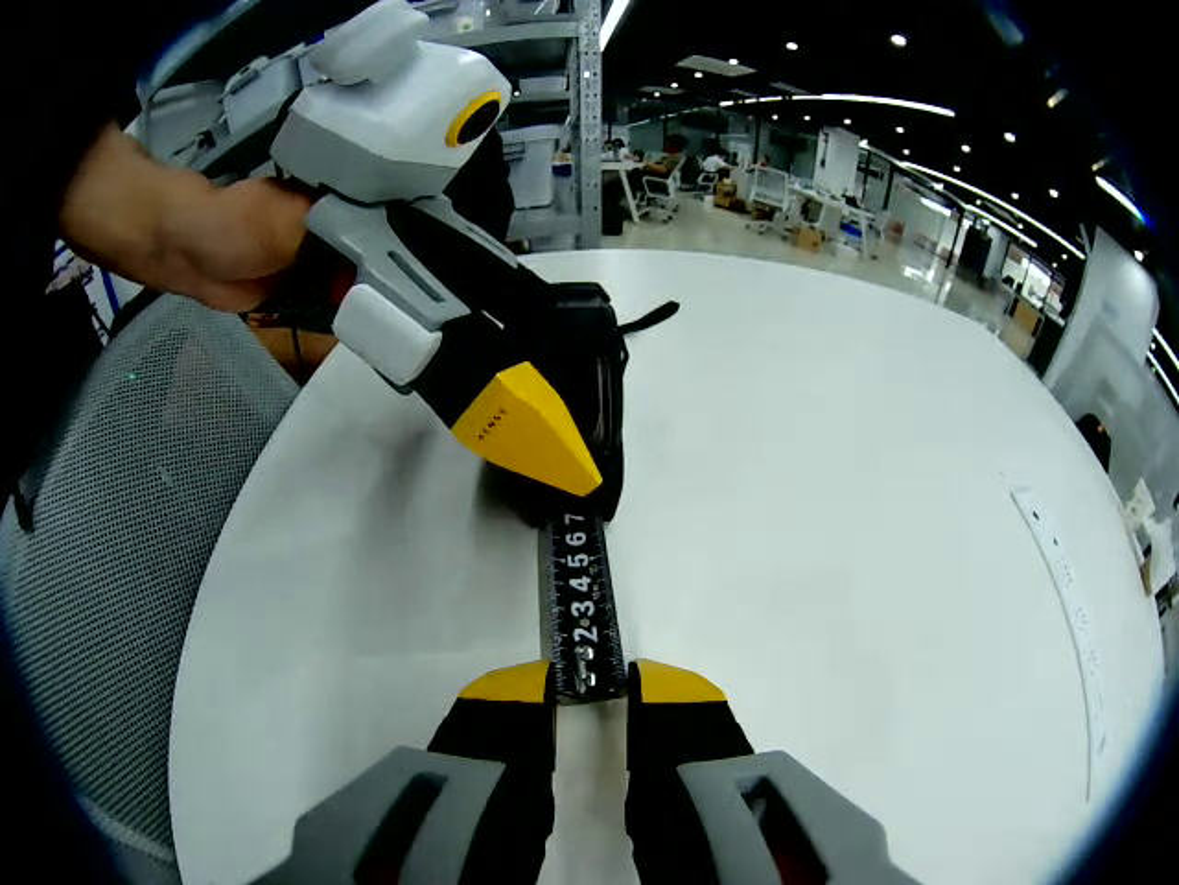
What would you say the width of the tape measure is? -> Roughly 2.2 centimeters.
